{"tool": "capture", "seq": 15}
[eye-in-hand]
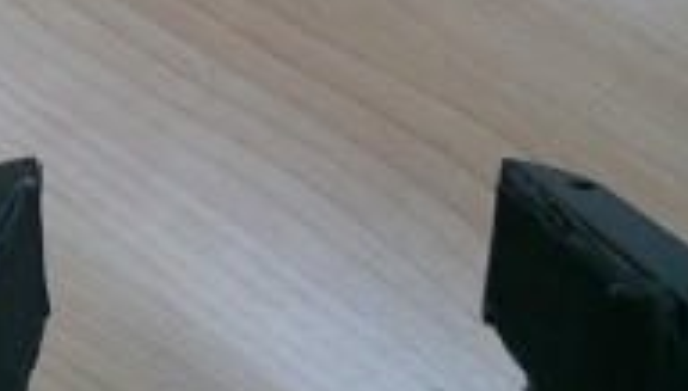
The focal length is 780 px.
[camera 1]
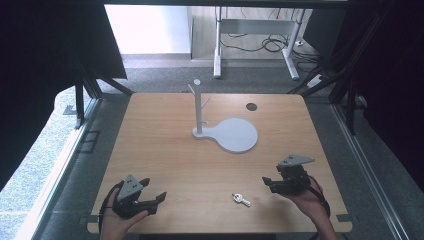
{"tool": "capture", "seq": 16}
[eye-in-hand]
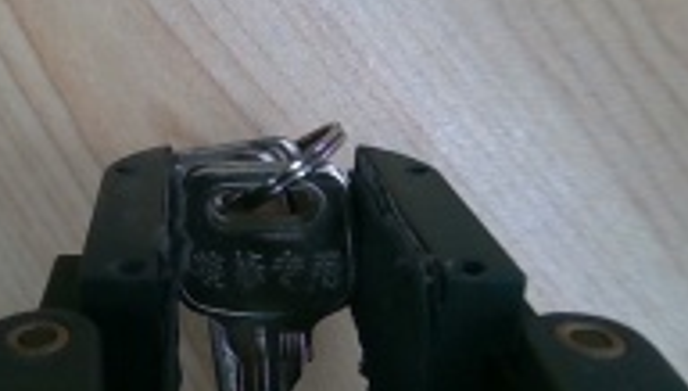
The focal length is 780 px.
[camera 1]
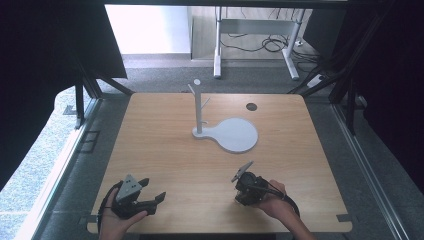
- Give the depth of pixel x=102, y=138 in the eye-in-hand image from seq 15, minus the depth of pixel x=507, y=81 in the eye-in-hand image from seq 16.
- 2.1 inches.
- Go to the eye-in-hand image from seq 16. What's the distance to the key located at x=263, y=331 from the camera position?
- ~3.4 inches.
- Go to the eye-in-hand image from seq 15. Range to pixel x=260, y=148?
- ~7.6 inches.
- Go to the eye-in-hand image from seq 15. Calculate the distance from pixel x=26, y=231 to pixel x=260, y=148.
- ~4.3 inches.
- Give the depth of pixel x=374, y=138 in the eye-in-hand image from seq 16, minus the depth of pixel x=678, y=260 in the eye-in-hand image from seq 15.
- 1.8 inches.
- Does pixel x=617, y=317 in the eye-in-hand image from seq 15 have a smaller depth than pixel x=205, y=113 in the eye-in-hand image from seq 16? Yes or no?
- Yes.
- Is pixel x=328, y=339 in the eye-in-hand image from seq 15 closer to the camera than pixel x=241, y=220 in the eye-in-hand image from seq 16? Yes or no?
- No.
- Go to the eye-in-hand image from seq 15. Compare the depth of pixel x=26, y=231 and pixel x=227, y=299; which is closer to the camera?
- Pixel x=26, y=231.
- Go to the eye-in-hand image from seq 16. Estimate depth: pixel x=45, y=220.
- ~4.7 inches.
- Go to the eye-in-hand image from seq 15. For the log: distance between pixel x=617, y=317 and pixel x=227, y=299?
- ~4.3 inches.
